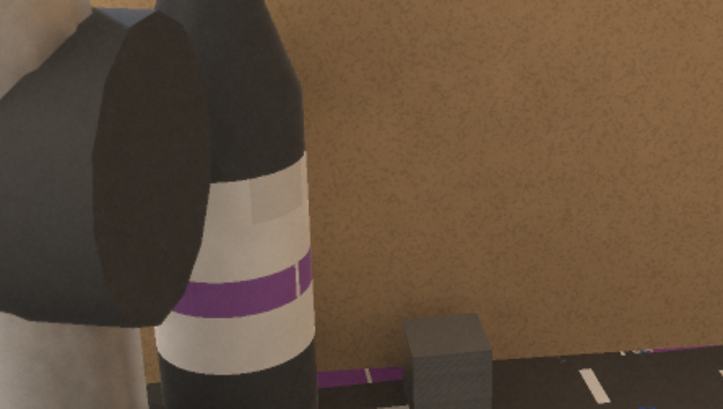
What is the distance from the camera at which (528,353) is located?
0.526m

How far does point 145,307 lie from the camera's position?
1.114 ft

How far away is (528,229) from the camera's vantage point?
1.651ft

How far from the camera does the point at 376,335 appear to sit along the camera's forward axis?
1.700 feet

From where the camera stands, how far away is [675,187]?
0.499m

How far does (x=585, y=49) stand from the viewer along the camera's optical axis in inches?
18.66

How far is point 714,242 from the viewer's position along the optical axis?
51.1cm

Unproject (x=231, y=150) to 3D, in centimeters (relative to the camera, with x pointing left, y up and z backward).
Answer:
(4.3, 1.8, -41.3)

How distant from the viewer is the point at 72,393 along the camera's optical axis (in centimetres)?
35.2

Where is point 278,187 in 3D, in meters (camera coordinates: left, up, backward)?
(0.029, 0.006, -0.427)

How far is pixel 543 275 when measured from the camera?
51.2 cm
